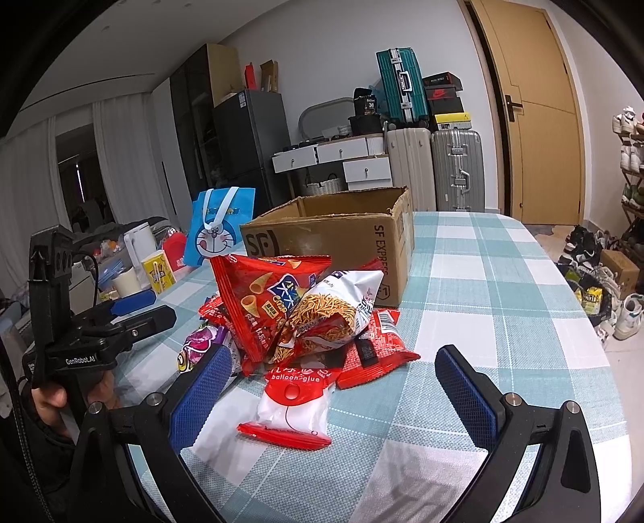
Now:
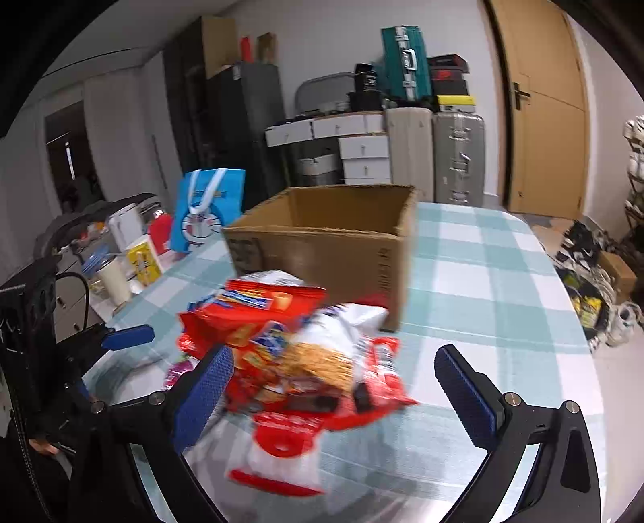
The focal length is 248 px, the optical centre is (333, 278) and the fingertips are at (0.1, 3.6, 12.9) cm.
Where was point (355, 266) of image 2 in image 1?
[356, 244]
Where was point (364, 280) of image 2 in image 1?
[364, 255]
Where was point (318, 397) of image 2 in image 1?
[326, 350]
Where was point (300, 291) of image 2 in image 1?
[309, 259]
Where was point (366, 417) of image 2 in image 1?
[371, 372]
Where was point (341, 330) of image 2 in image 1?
[345, 287]
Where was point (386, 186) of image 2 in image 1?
[382, 188]
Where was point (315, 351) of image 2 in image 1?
[322, 299]
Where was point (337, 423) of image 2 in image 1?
[345, 378]
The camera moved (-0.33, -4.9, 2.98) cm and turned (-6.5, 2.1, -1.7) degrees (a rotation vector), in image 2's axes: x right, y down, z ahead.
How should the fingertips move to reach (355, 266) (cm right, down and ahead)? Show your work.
Same point in image 1: (356, 244)
Lens distortion: small
Without the rotation = (356, 244) rotated by (6.5, -2.1, 1.7) degrees = (349, 215)
Parallax in y = 215 - 266 = -51 px
Pixels from centre = 215 - 278 = -63 px
Depth = (focal length * move down - pixels from centre * move ahead) / parallax = (248 * (-4.9) - (-63) * 2.98) / (-51) = (-1215.2 - (-187.74)) / (-51) = -1027.46 / (-51) = 20.1 cm
Right of the camera = (x - centre x) * depth / focal length = (355 - 333) * 20.1 / 248 = 1.8 cm
Down from the camera = (y - centre y) * depth / focal length = (266 - 278) * 20.1 / 248 = -1.0 cm
From the fingertips = (right, down, depth) - fingertips = (1.8, -1.0, 20.1) - (0.1, 3.6, 12.9) = (1.7, -4.6, 7.2) cm
Between the fingers? no
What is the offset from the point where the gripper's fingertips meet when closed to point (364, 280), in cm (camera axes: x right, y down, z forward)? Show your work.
Same point in image 1: (364, 255)
Lens distortion: small
Without the rotation = (364, 255) rotated by (6.5, -2.1, 1.7) degrees = (356, 227)
Parallax in y = 227 - 280 = -53 px
Pixels from centre = 227 - 278 = -51 px
Depth = (focal length * move down - pixels from centre * move ahead) / parallax = (248 * (-4.9) - (-51) * 2.98) / (-53) = (-1215.2 - (-151.98)) / (-53) = -1063.22 / (-53) = 20.1 cm
Right of the camera = (x - centre x) * depth / focal length = (364 - 333) * 20.1 / 248 = 2.5 cm
Down from the camera = (y - centre y) * depth / focal length = (280 - 278) * 20.1 / 248 = 0.2 cm
From the fingertips = (right, down, depth) - fingertips = (2.5, 0.2, 20.1) - (0.1, 3.6, 12.9) = (2.4, -3.4, 7.2) cm
Between the fingers? no
